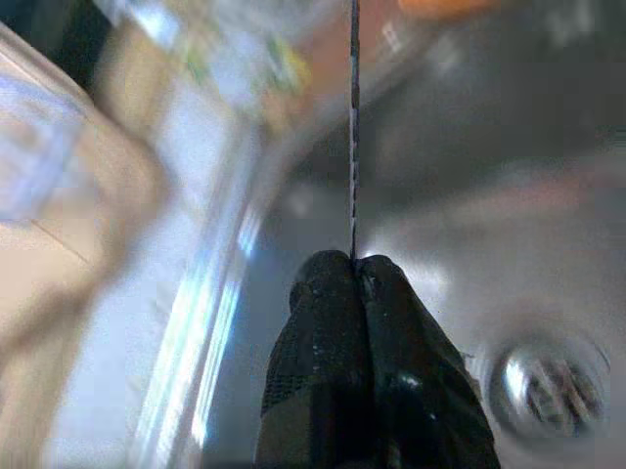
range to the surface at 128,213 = 0.395 m
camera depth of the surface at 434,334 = 0.066 m
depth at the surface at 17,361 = 0.371 m
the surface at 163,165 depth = 0.431 m
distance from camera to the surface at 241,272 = 0.369 m
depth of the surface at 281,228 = 0.376 m
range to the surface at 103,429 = 0.379 m
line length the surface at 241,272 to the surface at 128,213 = 0.134 m
